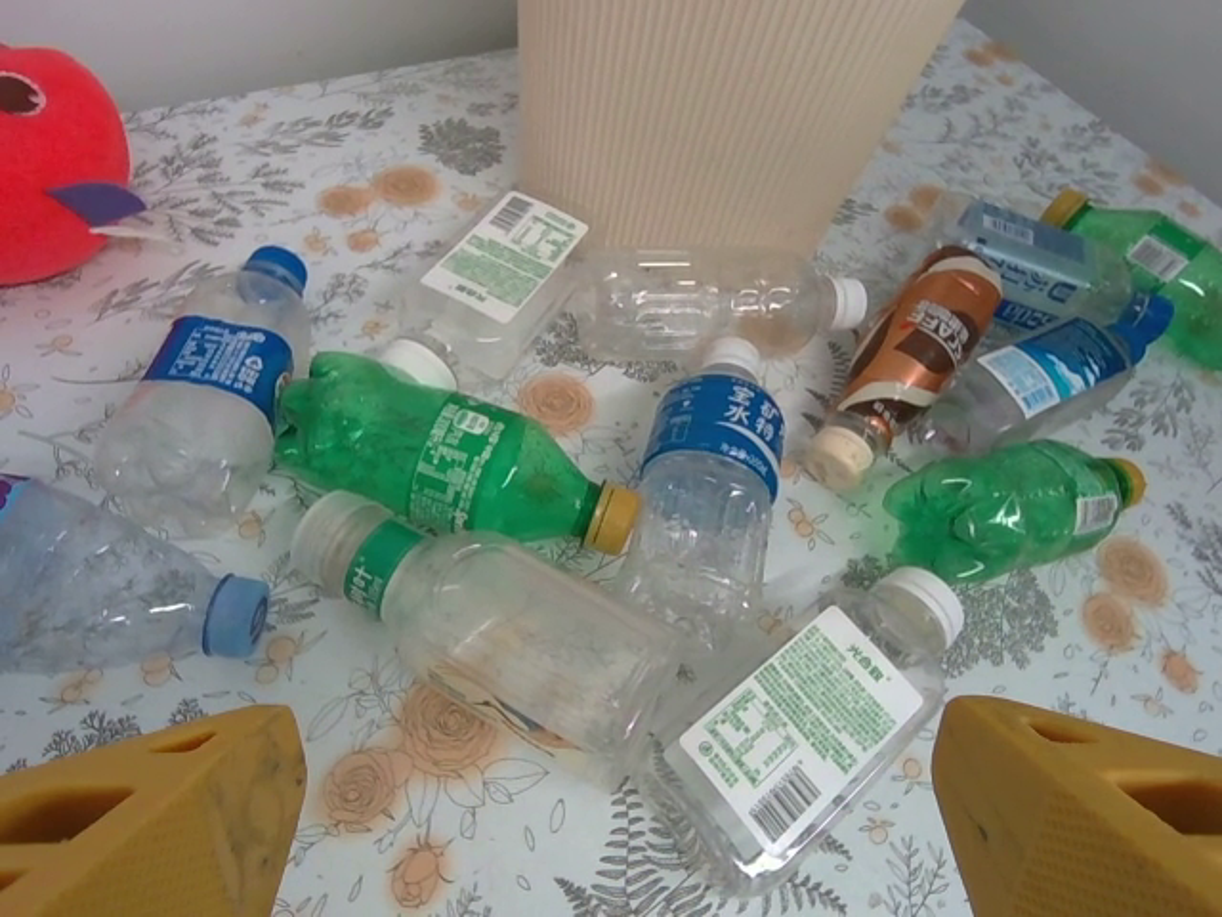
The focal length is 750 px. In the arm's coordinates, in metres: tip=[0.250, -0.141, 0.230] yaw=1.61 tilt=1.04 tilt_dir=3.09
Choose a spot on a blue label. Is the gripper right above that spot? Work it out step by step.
Blue label: at (722, 415)
Going straight down, the gripper lands at: (526, 886)
Offset right in the picture ≈ 0.075 m
Offset up in the picture ≈ 0.182 m
Picture right, in the arm's axes = (cos(yaw), sin(yaw)) = (cos(1.61), sin(1.61)) = (-0.039, 0.999)
Picture up, in the arm's axes = (-sin(yaw), cos(yaw)) = (-0.999, -0.039)
Move = offset right · picture right + offset up · picture up = 0.075 · (-0.039, 0.999) + 0.182 · (-0.999, -0.039) = (-0.185, 0.068) m
New position = tip + move = (0.250, -0.141) + (-0.185, 0.068) = (0.065, -0.073) m
Distance to move = √((-0.185)² + 0.068²) = 0.197 m
Lined up (within 0.02 m)? 0.197 ≥ 0.02, so no
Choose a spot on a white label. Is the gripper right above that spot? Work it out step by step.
White label: at (524, 239)
Going straight down, the gripper lands at: (526, 886)
Offset right in the picture ≈ -0.021 m
Offset up in the picture ≈ 0.309 m
Picture right, in the arm's axes = (cos(yaw), sin(yaw)) = (cos(1.61), sin(1.61)) = (-0.039, 0.999)
Picture up, in the arm's axes = (-sin(yaw), cos(yaw)) = (-0.999, -0.039)
Move = offset right · picture right + offset up · picture up = -0.021 · (-0.039, 0.999) + 0.309 · (-0.999, -0.039) = (-0.308, -0.033) m
New position = tip + move = (0.250, -0.141) + (-0.308, -0.033) = (-0.058, -0.174) m
Distance to move = √((-0.308)² + (-0.033)²) = 0.310 m
Lined up (within 0.02 m)? 0.310 ≥ 0.02, so no
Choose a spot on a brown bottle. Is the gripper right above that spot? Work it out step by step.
Brown bottle: at (930, 329)
Going straight down, the gripper lands at: (526, 886)
Offset right in the picture ≈ 0.200 m
Offset up in the picture ≈ 0.259 m
Picture right, in the arm's axes = (cos(yaw), sin(yaw)) = (cos(1.61), sin(1.61)) = (-0.039, 0.999)
Picture up, in the arm's axes = (-sin(yaw), cos(yaw)) = (-0.999, -0.039)
Move = offset right · picture right + offset up · picture up = 0.200 · (-0.039, 0.999) + 0.259 · (-0.999, -0.039) = (-0.267, 0.190) m
New position = tip + move = (0.250, -0.141) + (-0.267, 0.190) = (-0.017, 0.049) m
Distance to move = √((-0.267)² + 0.190²) = 0.328 m
Lined up (within 0.02 m)? 0.328 ≥ 0.02, so no
